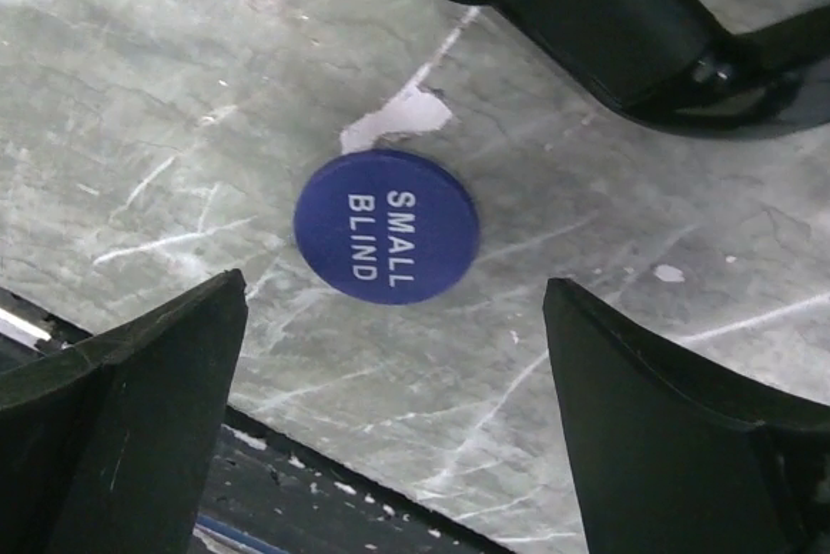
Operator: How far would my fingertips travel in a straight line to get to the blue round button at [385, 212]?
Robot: 0.019 m.
